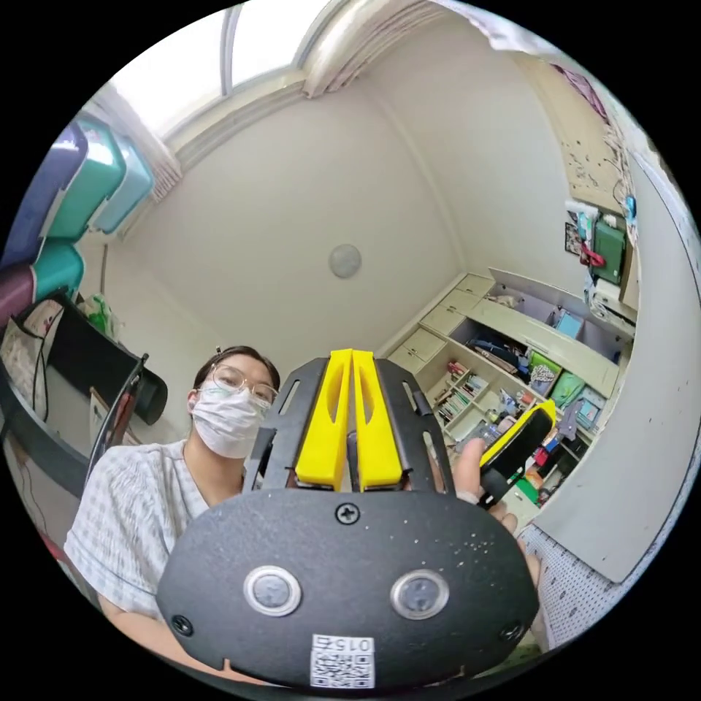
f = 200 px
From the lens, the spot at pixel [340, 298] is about 290 cm away.
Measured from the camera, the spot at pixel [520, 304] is 249 cm away.
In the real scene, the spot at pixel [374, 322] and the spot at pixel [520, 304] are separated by 242 cm, point to point.
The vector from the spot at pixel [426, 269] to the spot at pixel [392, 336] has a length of 131 cm.
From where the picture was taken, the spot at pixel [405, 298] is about 325 cm away.
